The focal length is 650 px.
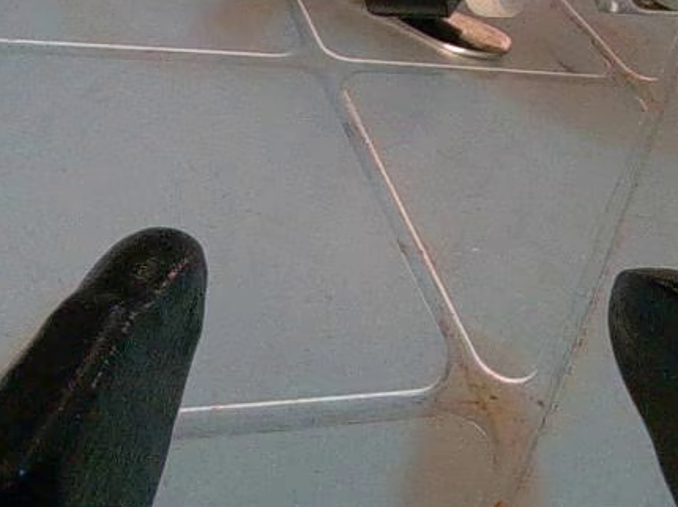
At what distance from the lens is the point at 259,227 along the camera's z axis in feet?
0.504

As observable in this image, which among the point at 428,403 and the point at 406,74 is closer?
the point at 428,403

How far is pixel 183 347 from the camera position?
90 millimetres

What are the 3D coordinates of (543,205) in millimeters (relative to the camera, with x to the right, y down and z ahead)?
(58, -14, 177)

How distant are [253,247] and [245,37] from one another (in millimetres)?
86

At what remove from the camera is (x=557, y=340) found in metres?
0.148

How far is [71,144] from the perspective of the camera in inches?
6.28

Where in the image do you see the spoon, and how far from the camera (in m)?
[469, 33], 0.217 m

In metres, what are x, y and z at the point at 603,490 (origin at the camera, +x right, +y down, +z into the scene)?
(0.054, 0.048, 0.127)

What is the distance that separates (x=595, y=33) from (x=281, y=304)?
17.9 centimetres

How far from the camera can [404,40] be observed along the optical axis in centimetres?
21.4

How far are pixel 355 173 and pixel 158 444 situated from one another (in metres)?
0.104

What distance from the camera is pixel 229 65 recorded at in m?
0.190

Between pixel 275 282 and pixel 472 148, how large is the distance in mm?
78

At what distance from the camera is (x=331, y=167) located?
171mm

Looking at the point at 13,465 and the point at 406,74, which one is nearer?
the point at 13,465

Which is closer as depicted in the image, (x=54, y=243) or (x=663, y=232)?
(x=54, y=243)

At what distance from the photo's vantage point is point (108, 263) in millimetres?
86
